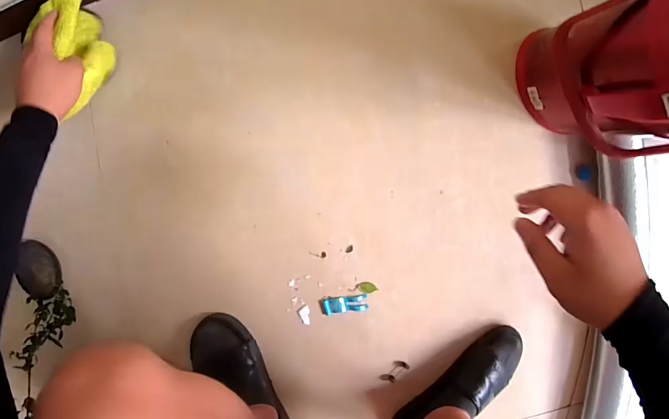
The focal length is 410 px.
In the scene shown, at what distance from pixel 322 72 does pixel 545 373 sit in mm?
658

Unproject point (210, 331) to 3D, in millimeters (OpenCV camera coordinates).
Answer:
(-184, 184, 583)

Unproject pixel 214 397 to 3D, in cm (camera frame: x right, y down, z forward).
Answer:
(-9.6, 15.8, 31.0)

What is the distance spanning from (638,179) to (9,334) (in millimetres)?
1016

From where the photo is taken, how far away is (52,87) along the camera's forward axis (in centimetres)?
34.5

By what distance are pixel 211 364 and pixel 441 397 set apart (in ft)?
1.206

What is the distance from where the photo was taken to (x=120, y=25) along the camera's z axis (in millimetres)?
502

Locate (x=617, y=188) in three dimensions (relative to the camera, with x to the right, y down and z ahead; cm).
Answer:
(44.0, -4.0, 52.4)

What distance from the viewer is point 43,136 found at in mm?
342

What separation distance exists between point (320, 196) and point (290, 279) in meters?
0.127

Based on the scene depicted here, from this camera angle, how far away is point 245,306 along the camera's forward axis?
0.593 meters

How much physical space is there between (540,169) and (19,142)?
67.7 cm

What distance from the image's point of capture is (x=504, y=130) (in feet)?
1.872

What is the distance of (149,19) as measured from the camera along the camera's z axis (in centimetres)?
50.7

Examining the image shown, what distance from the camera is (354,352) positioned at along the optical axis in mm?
611

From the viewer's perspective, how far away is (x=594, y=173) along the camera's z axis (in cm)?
57.8

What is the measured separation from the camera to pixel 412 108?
0.558 metres
